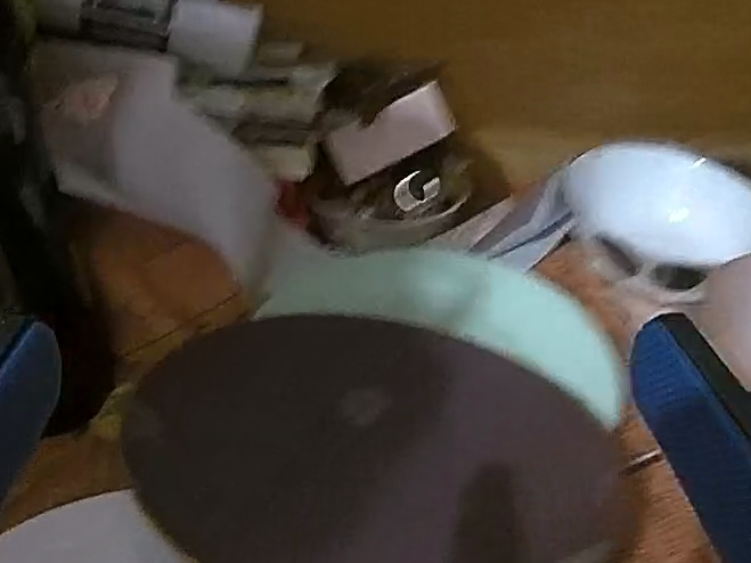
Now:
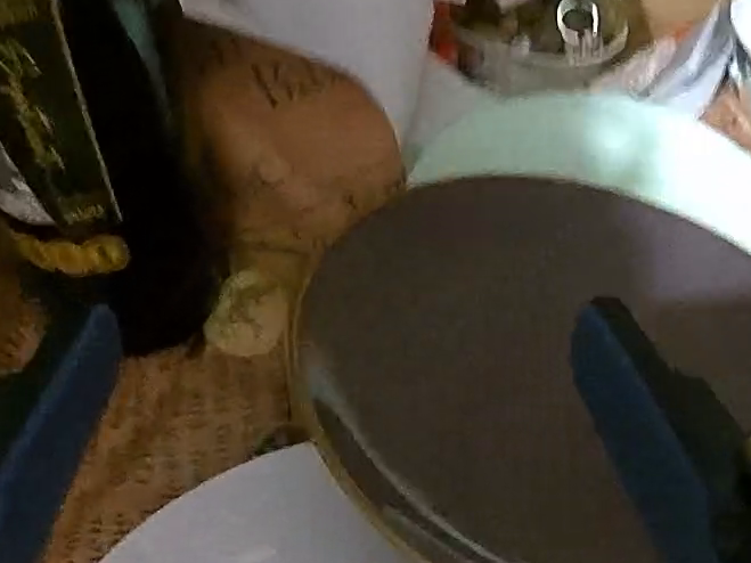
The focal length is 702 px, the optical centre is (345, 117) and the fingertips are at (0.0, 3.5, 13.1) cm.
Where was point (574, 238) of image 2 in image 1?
[385, 362]
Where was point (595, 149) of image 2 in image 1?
[419, 295]
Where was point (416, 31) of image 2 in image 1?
[257, 205]
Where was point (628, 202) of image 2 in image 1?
[440, 337]
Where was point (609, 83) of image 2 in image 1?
[441, 241]
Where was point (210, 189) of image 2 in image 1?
[96, 317]
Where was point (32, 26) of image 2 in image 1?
out of view
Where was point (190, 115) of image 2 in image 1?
[80, 261]
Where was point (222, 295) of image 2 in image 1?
[107, 398]
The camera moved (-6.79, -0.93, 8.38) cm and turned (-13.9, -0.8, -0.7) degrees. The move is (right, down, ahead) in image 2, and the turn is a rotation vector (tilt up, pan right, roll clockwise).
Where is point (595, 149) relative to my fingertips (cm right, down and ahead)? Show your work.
Match in image 1: (419, 295)
Lens distortion: small
Without the rotation = (419, 295) rotated by (13.9, 0.8, 0.7) degrees = (425, 122)
Parallax in x = 425 - 595 = -170 px
Pixels from centre = 425 - 345 = 80 px
Depth = (focal length * move right - pixels from centre * move ahead) / parallax = (702 * (-6.79) - 80 * 8.38) / (-170) = (-4766.58 - 670.4) / (-170) = -5436.98 / (-170) = 32.0 cm
Right of the camera: about 11.9 cm
Down from the camera: about 1.6 cm
From the fingertips = (right, down, depth) - fingertips = (11.9, 1.6, 32.0) - (0.0, 3.5, 13.1) = (11.9, -1.9, 18.9) cm
Between the fingers? no
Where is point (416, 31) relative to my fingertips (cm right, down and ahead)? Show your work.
Match in image 1: (257, 205)
Lens distortion: small
Without the rotation = (257, 205) rotated by (13.9, 0.8, 0.7) degrees = (267, 33)
Parallax in x = 267 - 416 = -149 px
Pixels from centre = 267 - 345 = -78 px
Depth = (focal length * move right - pixels from centre * move ahead) / parallax = (702 * (-6.79) - (-78) * 8.38) / (-149) = (-4766.58 - (-653.64)) / (-149) = -4112.94 / (-149) = 27.6 cm
Right of the camera = (x - centre x) * depth / focal length = (416 - 345) * 27.6 / 702 = 2.8 cm
Down from the camera = (y - centre y) * depth / focal length = (31 - 117) * 27.6 / 702 = -3.4 cm
From the fingertips = (right, down, depth) - fingertips = (2.8, -3.4, 27.6) - (0.0, 3.5, 13.1) = (2.8, -6.9, 14.5) cm
Between the fingers? no
